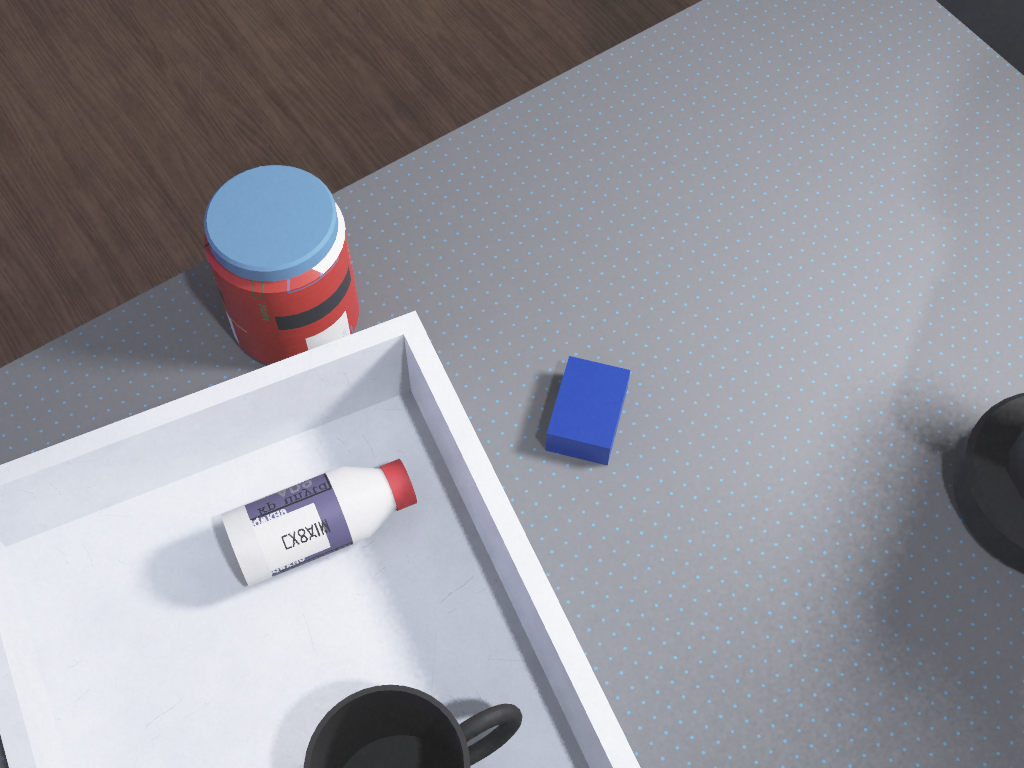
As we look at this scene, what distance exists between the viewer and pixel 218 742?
76.0 cm

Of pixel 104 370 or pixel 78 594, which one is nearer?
pixel 78 594

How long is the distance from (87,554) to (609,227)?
0.42 m

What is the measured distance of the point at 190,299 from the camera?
0.92m

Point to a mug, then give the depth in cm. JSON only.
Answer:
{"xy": [405, 732], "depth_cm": 75.3}

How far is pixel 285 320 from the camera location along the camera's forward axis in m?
0.83

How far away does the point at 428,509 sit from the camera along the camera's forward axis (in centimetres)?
83.3

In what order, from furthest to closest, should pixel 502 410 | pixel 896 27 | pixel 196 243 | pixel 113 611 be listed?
pixel 196 243 > pixel 896 27 > pixel 502 410 > pixel 113 611

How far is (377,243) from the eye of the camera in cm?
93.9

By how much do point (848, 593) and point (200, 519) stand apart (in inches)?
16.08

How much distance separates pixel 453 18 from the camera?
2.28m

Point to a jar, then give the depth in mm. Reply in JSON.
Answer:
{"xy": [281, 262], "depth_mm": 789}

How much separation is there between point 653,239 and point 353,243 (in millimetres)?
216

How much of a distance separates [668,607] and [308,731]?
0.23m

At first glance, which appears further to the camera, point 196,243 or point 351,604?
point 196,243

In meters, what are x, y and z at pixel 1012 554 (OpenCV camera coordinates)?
(0.307, 0.105, 0.804)

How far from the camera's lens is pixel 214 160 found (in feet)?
6.96

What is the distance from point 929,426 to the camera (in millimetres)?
868

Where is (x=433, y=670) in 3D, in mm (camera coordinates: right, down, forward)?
(-47, 171, 782)
